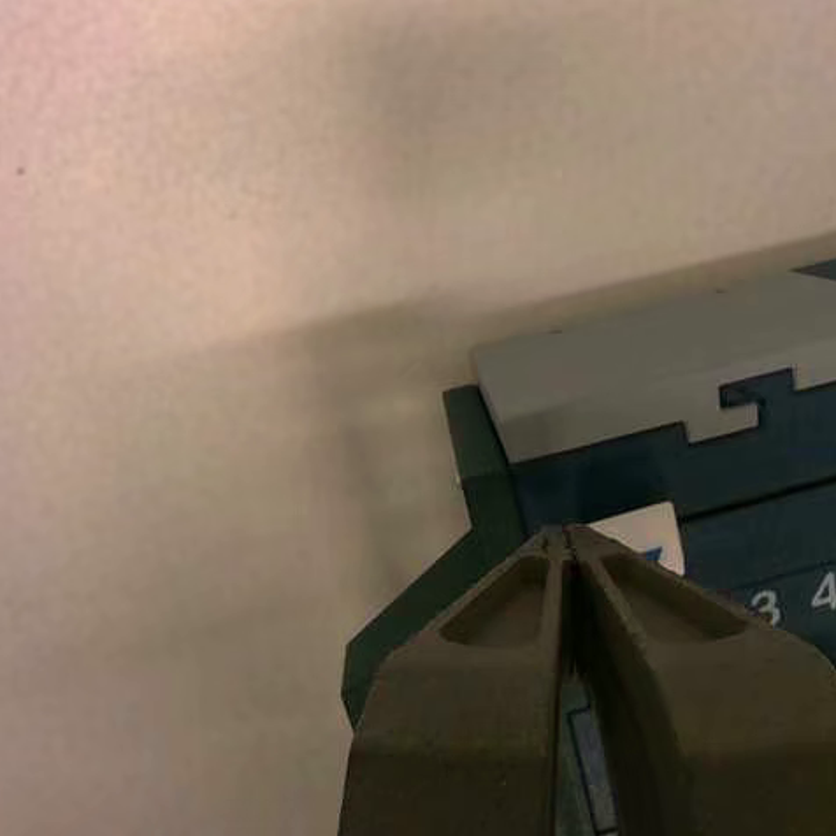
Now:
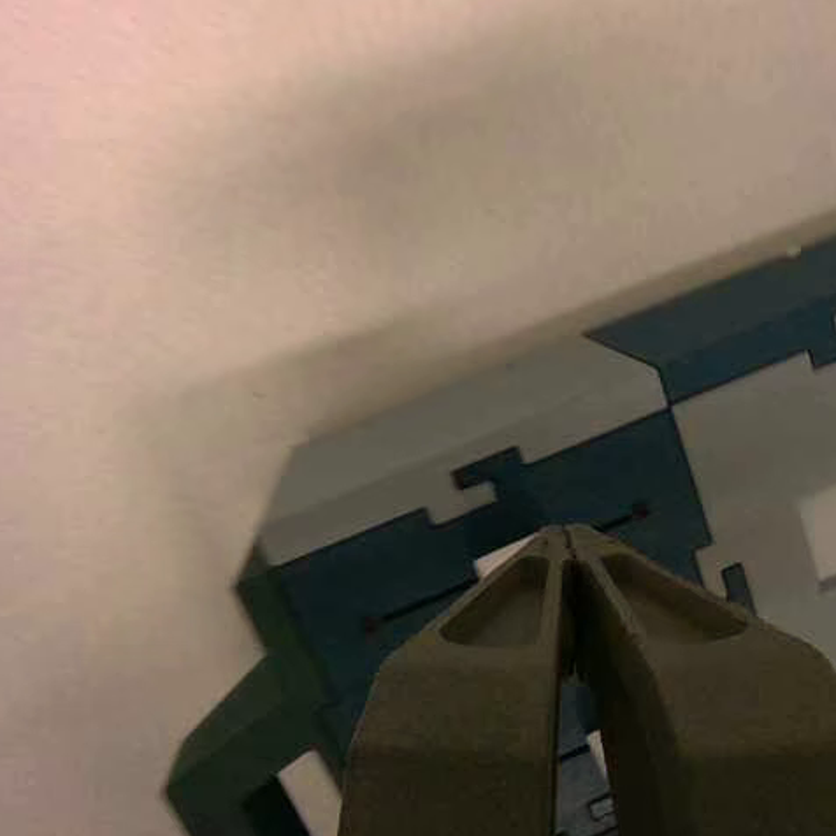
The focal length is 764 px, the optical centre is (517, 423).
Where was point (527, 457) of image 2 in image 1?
[800, 382]
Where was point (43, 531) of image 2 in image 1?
[181, 401]
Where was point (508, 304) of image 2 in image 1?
[710, 228]
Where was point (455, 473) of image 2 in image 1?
[723, 388]
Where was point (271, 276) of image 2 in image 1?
[470, 157]
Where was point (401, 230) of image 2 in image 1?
[615, 129]
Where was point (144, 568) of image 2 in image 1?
[282, 457]
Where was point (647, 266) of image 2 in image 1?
out of view
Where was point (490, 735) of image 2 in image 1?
on the gripper
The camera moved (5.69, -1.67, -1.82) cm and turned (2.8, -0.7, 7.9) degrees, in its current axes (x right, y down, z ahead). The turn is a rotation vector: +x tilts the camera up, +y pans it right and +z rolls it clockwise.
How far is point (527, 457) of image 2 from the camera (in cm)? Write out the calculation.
Same point in image 1: (800, 382)
Lens distortion: small
With the camera's turn undone = (800, 382) rotated by (-2.8, 0.7, -7.9) degrees = (804, 380)
Parallax in x = 804 - 527 = 277 px
Pixels from centre = 804 - 517 = 287 px
Depth = (focal length * move right - pixels from centre * move ahead) / parallax = (764 * 5.69 - 287 * (-1.82)) / 277 = (4347.16 - (-522.34)) / 277 = 4869.5 / 277 = 17.6 cm
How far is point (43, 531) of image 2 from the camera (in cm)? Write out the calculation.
Same point in image 1: (181, 401)
Lens distortion: small
With the camera's turn undone = (181, 401) rotated by (-2.8, 0.7, -7.9) degrees = (194, 484)
Parallax in x = 194 - 43 = 151 px
Pixels from centre = 194 - 517 = -323 px
Depth = (focal length * move right - pixels from centre * move ahead) / parallax = (764 * 5.69 - (-323) * (-1.82)) / 151 = (4347.16 - 587.86) / 151 = 3759.3 / 151 = 24.9 cm
